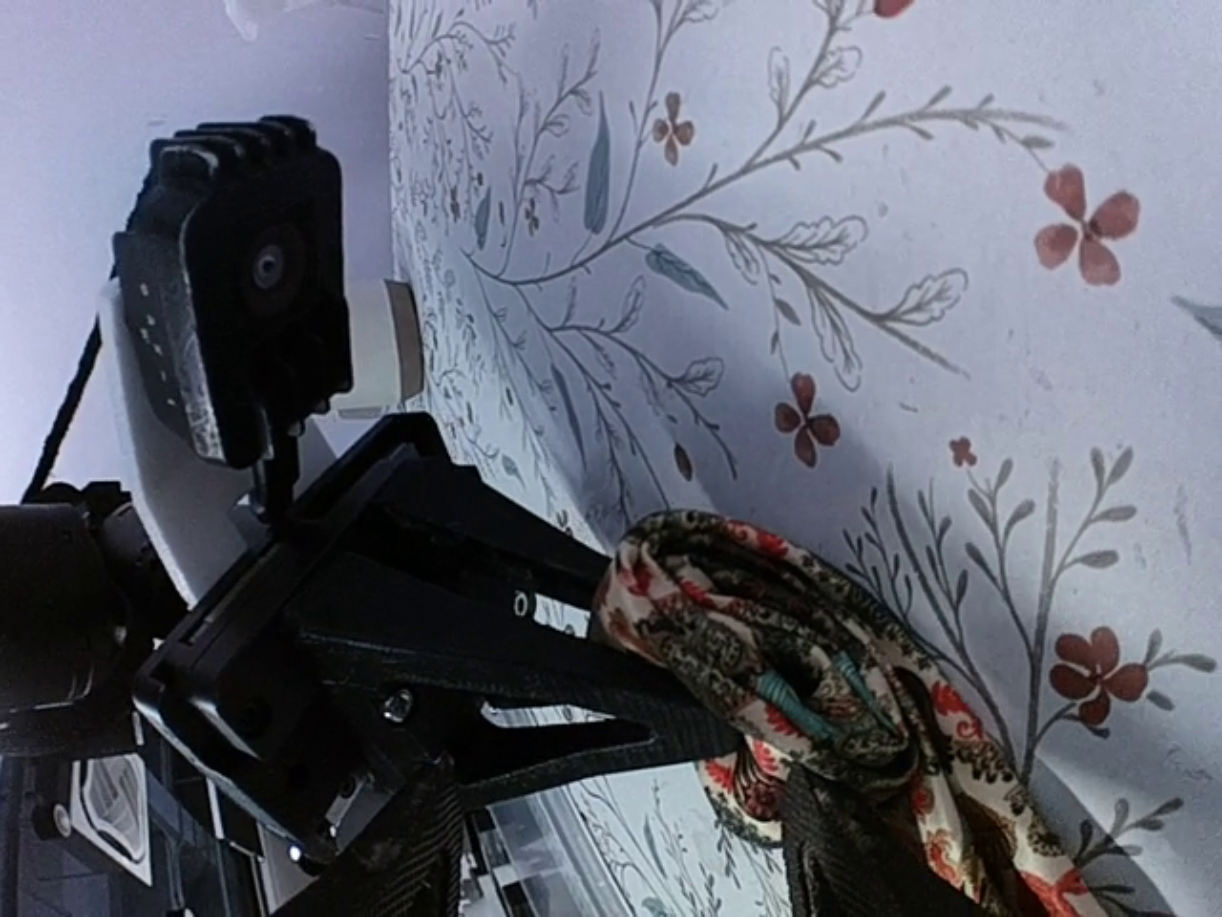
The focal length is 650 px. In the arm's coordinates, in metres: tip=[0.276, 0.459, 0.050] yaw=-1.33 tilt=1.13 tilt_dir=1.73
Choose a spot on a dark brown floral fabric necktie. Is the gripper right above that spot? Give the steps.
Dark brown floral fabric necktie: at (867, 768)
Where the gripper would land: (722, 746)
Error right in the image ≈ 0.024 m
Error up in the image ≈ 0.012 m, ignoring height (the point only appears below the landing spot because of the viewpoint)
Image right, in the arm's axes = (cos(yaw), sin(yaw)) = (cos(-1.33), sin(-1.33)) = (0.238, -0.971)
Image up, in the arm's axes = (-sin(yaw), cos(yaw)) = (0.971, 0.238)
Move = error right · image right + error up · image up = 0.024 · (0.238, -0.971) + 0.012 · (0.971, 0.238) = (0.017, -0.020) m
Target = tip + move = (0.276, 0.459) + (0.017, -0.020) = (0.293, 0.439) m
Length of the move = √(0.017² + (-0.020)²) = 0.026 m
Lined up (within 0.02 m)? 0.026 ≥ 0.02, so no
